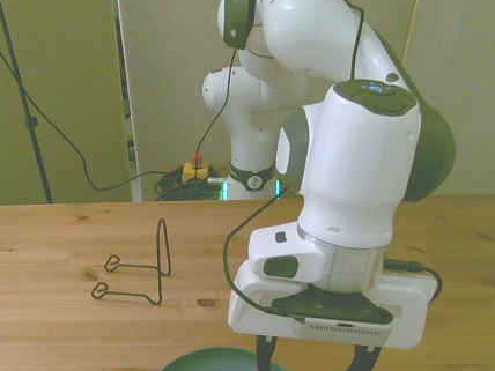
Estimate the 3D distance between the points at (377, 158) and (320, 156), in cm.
4.6
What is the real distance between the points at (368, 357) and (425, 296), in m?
0.092
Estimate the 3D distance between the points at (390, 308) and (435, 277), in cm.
5.2
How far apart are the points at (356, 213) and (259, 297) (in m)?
0.131
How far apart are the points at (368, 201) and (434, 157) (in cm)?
12.6
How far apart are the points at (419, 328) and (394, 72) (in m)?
0.290
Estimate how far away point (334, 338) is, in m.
0.466
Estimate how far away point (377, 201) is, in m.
0.372
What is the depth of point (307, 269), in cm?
41.3
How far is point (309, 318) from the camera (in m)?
0.458
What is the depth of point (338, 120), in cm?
36.5
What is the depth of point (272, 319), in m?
0.463
